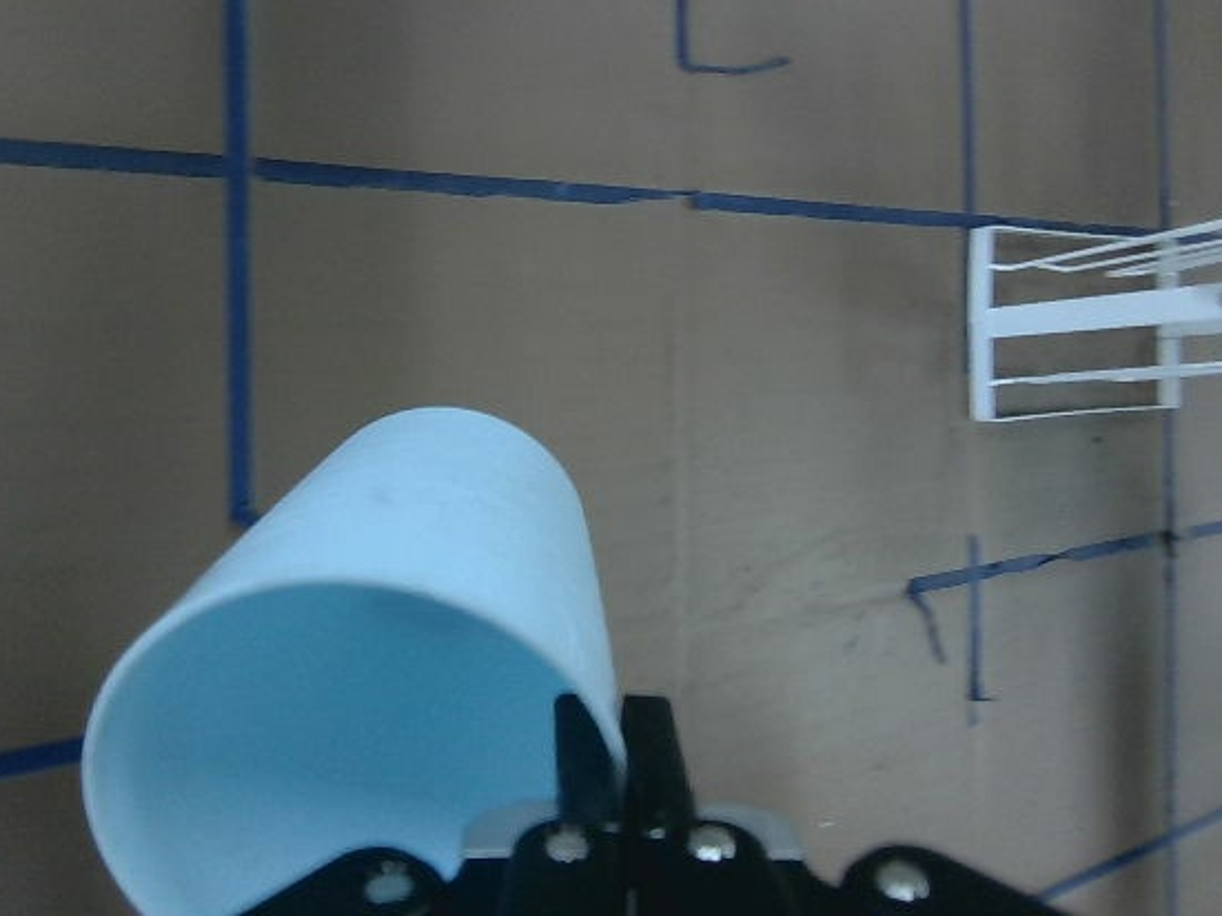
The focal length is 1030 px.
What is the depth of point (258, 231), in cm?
45.6
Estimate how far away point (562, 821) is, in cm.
11.8
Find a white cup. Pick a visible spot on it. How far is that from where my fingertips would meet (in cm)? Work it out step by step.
Where the fingertips would meet: pixel (626, 756), depth ~ 16.0 cm
White cup: pixel (347, 693), depth ~ 20.1 cm
Forward = object depth - fingertip depth = 20.1 - 16.0 = 4.1 cm
Right of the fingertips ~ -5.1 cm
Down from the fingertips ~ 0.2 cm
Distance = sqrt(forward**2 + right**2 + down**2) = sqrt(4.1**2 + (-5.1)**2 + 0.2**2) = 6.5 cm
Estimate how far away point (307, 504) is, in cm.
16.9
